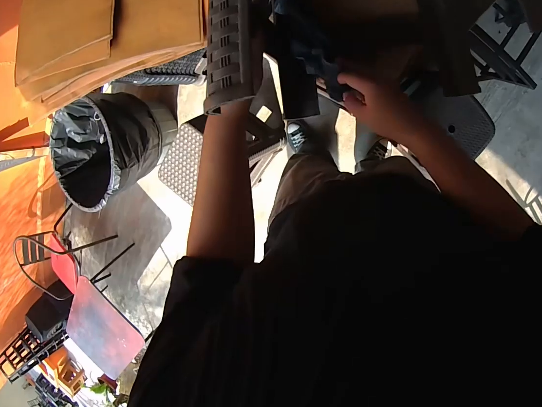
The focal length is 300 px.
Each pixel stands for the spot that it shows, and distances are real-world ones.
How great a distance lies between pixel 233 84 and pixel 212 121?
0.589ft

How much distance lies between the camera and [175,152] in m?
1.132

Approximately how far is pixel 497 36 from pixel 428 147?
4.227 feet

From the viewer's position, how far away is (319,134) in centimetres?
148.6

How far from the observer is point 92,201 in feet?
4.455

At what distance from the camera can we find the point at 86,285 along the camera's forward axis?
1519 mm

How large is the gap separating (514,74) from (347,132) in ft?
3.166

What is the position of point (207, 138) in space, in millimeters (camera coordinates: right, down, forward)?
(-92, -92, 416)

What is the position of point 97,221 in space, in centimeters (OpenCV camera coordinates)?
(-151.6, 15.4, 226.8)

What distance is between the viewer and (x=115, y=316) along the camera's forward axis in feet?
5.118

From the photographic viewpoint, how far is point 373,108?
0.396 meters

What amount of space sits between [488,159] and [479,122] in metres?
0.677

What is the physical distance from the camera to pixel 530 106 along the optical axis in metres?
1.078

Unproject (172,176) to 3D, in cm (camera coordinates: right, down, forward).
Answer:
(-40.3, -10.9, 116.6)

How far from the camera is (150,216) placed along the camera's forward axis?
2048 mm

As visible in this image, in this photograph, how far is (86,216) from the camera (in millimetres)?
2284

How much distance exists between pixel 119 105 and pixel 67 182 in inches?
22.47

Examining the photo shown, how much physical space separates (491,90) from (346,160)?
2.875ft
